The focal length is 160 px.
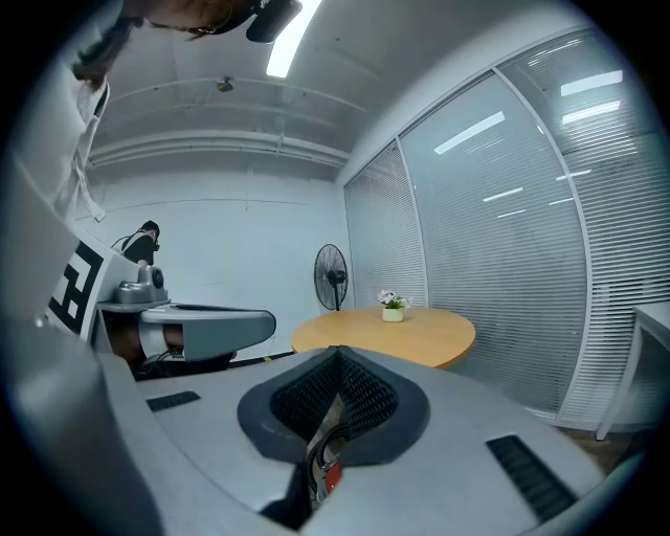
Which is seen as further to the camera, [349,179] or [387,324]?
[349,179]

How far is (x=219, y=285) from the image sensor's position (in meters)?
1.622

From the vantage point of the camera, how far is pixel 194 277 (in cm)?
149.0

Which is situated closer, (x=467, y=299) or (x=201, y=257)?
(x=467, y=299)

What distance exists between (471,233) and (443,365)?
90.5 centimetres

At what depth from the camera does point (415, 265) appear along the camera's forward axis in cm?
127.7

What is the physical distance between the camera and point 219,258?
1.642 m

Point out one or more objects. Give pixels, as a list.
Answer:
- red vacuum [330, 478]

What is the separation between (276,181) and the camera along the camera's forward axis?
2.001m

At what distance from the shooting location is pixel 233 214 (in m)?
1.738

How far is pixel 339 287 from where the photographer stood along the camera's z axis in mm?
1940

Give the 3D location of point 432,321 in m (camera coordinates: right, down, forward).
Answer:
(0.522, 0.295, 0.767)

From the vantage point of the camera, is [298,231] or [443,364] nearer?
[443,364]

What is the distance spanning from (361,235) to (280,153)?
1516 millimetres

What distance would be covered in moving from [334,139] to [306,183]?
975 millimetres

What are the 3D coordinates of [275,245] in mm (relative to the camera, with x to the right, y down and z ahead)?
(-795, -293, 1945)

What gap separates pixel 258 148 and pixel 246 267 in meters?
1.492

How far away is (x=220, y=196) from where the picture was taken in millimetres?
1663
